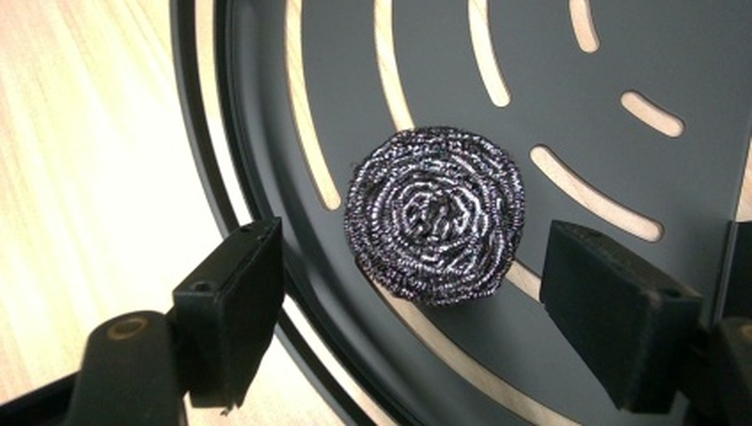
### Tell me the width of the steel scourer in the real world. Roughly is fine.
5 cm

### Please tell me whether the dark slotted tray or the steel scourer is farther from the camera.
the dark slotted tray

